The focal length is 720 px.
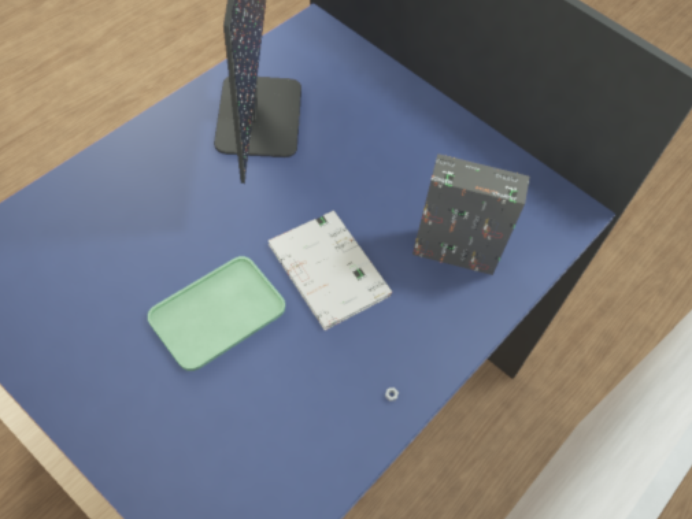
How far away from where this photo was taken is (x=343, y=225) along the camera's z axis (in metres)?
1.401

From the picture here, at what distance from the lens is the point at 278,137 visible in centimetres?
151.3

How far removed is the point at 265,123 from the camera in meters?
1.530

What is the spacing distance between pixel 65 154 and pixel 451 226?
5.775 ft

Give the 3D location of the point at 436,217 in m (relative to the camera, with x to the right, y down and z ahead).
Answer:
(0.160, -0.075, 1.272)

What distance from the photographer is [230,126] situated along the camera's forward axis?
1521 millimetres

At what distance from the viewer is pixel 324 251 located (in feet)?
4.487

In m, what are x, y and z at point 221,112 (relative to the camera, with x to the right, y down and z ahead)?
(-0.261, -0.308, 1.539)

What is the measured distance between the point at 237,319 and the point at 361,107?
1.878 feet

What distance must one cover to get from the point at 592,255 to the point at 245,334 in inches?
31.86

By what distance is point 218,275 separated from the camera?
133.9cm

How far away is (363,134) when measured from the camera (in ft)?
5.065

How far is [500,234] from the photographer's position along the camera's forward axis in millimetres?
1265

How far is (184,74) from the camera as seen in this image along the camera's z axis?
280.2cm

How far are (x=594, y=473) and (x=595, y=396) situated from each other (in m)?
1.259

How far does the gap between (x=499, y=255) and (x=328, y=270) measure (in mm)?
317

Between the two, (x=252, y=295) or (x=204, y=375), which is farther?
(x=252, y=295)

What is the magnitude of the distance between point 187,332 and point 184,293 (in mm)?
77

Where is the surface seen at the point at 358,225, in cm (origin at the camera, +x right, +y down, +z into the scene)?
(2.5, -6.7, 142.0)
